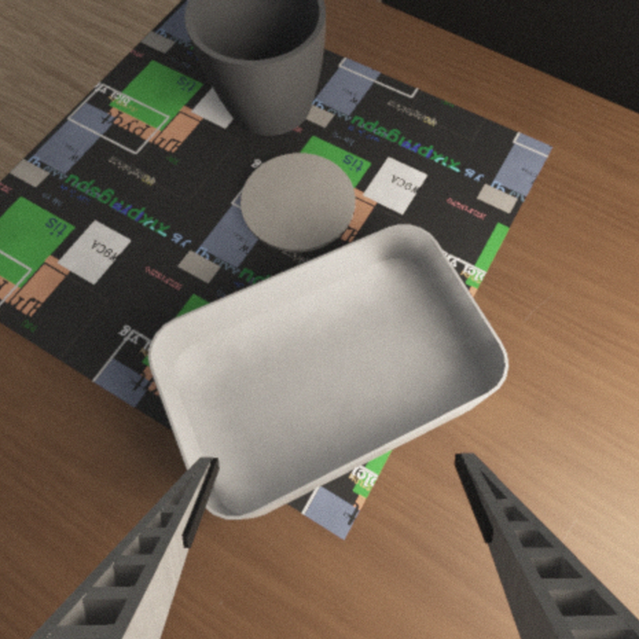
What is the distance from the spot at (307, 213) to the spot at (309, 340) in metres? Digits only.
0.11

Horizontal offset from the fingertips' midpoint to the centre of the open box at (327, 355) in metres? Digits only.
0.08

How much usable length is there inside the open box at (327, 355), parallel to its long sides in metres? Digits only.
0.21

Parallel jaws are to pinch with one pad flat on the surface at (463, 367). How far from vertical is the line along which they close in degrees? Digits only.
0

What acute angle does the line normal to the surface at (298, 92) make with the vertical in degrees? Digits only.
80

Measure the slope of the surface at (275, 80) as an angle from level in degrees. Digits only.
85

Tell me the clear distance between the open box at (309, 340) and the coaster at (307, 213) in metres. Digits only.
0.03

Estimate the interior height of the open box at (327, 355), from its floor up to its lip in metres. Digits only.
0.05

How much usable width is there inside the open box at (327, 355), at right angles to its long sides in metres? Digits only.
0.13

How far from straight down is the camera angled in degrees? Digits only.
22

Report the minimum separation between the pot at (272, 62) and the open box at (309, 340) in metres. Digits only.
0.14

